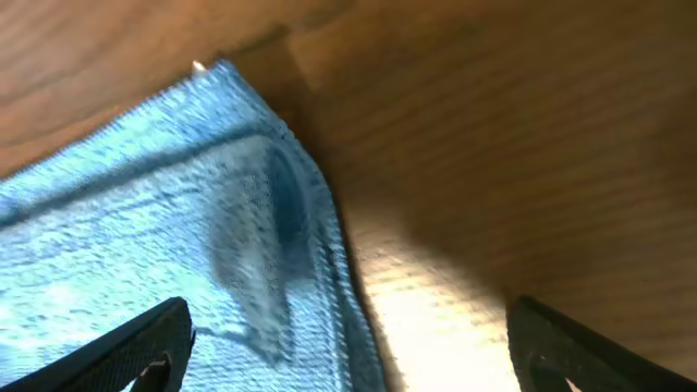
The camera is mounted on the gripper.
(1) Estimate the distance from the camera to the brown wooden table at (436,317). In cm, please.
Solution: 10.4
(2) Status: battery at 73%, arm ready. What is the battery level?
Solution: The battery is at 73%.
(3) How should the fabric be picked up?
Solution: Pinch it gently at a raised fold or edge, without pressing hard into the surface below.
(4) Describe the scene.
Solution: A piece of fabric with a folded, hemmed edge lies on a wooden surface. Two dark gripper fingers reach in from the bottom of the view, and light reflects off the wood between them.
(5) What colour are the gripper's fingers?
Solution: The gripper's fingers are black.
